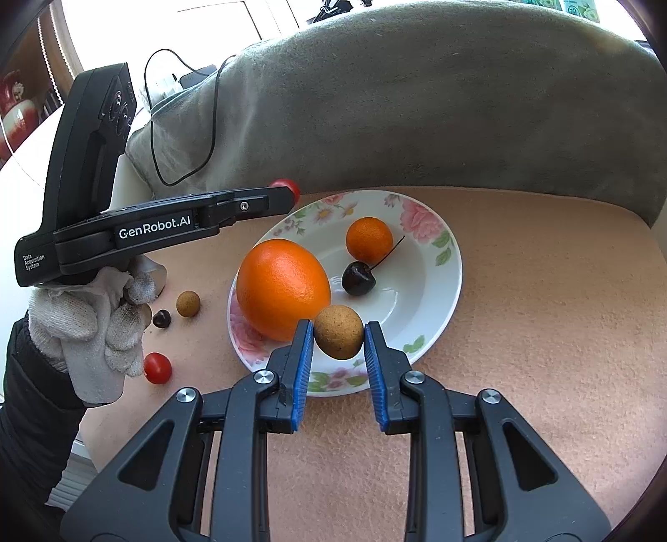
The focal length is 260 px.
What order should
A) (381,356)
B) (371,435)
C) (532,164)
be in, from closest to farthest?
1. (381,356)
2. (371,435)
3. (532,164)

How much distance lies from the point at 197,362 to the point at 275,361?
0.547 feet

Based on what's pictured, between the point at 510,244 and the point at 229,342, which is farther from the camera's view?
the point at 229,342

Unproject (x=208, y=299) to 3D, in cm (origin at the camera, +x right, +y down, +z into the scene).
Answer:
(-13.8, 4.0, 25.5)

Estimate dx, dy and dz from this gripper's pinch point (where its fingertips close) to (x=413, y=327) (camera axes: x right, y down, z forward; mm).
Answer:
(45, 2, 16)

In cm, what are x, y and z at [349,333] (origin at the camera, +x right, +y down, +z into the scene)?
(0.6, 3.1, 11.2)

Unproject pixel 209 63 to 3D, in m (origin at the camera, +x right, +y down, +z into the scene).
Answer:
(-0.207, -0.328, 0.287)

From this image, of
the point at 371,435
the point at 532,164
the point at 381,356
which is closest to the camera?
the point at 381,356

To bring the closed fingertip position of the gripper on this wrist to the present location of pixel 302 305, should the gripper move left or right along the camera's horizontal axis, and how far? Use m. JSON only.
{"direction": "left", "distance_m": 0.020}

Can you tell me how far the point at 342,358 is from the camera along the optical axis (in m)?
0.12

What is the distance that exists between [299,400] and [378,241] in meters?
0.14

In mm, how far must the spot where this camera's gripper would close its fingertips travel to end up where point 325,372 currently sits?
33

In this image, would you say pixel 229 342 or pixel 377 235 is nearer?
pixel 377 235

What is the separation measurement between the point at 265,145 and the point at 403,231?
156 mm

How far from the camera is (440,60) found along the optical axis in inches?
5.11

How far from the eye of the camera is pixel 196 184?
350 millimetres

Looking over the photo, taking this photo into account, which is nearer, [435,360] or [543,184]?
[435,360]

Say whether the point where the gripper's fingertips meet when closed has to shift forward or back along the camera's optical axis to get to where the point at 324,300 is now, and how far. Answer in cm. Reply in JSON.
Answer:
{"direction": "forward", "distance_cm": 3.2}

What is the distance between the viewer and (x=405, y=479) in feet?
0.33

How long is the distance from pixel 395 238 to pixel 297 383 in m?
0.15

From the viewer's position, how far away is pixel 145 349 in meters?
0.24

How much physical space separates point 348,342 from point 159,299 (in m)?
0.31

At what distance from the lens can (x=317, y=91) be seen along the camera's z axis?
0.18 m

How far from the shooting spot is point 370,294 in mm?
189

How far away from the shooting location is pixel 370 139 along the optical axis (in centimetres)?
20.3

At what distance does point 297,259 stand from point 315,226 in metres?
0.09

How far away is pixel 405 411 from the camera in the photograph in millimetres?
65
